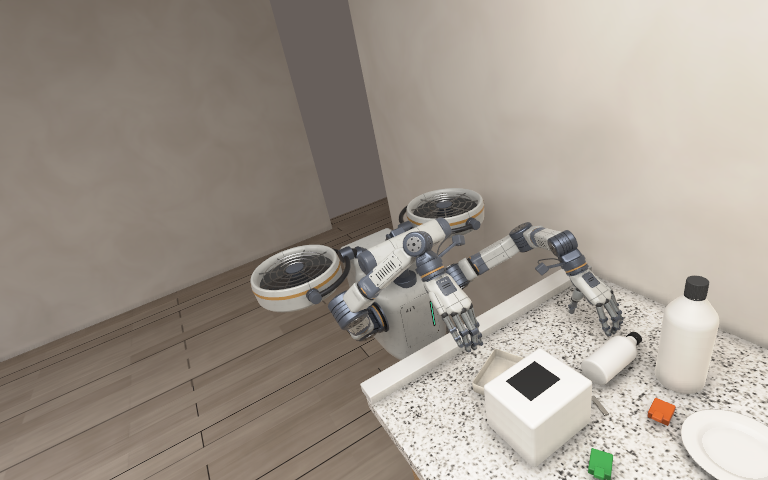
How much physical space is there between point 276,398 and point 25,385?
2012mm

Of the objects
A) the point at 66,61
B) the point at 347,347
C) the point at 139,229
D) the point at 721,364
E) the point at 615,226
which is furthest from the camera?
the point at 139,229

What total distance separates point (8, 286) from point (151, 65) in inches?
78.59

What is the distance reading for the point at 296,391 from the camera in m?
2.375

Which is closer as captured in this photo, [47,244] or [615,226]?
[615,226]

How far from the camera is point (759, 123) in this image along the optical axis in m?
0.841

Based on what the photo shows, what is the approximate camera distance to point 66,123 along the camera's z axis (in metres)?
2.970

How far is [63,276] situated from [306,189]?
2098 mm

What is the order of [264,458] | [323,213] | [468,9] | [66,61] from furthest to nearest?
[323,213] → [66,61] → [264,458] → [468,9]

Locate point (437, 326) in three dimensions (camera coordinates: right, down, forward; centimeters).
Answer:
(18.4, 29.7, 140.9)

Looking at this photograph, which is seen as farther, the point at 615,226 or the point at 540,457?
the point at 615,226

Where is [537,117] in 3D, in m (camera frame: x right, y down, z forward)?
(0.495, -0.395, 1.323)

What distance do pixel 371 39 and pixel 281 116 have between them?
1880mm

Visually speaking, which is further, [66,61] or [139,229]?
[139,229]

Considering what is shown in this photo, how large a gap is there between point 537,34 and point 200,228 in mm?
3257

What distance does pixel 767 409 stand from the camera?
86.2cm

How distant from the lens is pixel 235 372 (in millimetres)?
2618

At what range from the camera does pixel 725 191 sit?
0.940 meters

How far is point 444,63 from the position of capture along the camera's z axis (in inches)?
63.67

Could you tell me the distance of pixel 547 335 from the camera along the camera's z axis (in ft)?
3.824

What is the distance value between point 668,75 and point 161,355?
10.572 ft

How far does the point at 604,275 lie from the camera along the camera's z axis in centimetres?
133.0

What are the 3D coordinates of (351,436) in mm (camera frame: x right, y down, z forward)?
(-162, 977, 2040)
